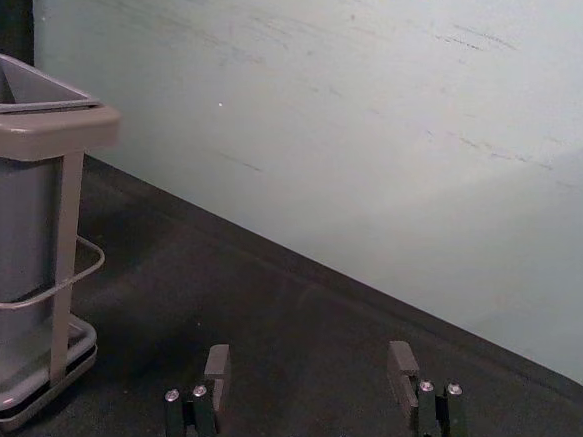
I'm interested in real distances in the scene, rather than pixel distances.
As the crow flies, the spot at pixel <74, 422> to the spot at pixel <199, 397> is 132 millimeters.
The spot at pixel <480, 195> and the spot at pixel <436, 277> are 168 millimeters apart.
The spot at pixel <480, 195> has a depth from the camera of 644 millimeters.
